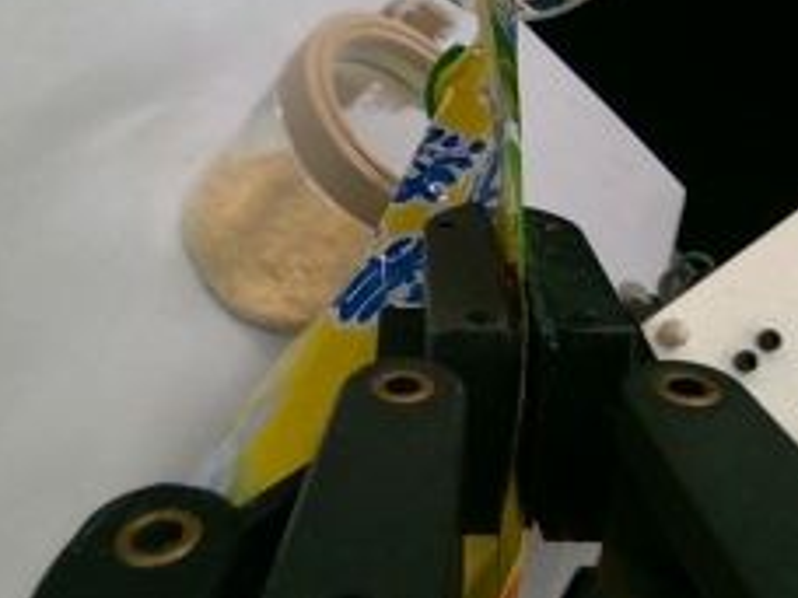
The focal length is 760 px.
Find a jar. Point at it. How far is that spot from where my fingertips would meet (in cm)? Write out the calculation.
Where the fingertips would meet: at (488, 302), depth ≈ 11.2 cm
Jar: at (288, 201), depth ≈ 23.5 cm
Forward = object depth − fingertip depth = 23.5 − 11.2 = 12.3 cm
Right of the fingertips ≈ -5.0 cm
Down from the fingertips ≈ -2.4 cm
Distance = √(forward² + right² + down²) = √(12.3² + (-5.0)² + (-2.4)²) = 13.5 cm
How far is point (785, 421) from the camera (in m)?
0.144
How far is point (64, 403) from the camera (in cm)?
22.9
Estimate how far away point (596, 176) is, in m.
0.479
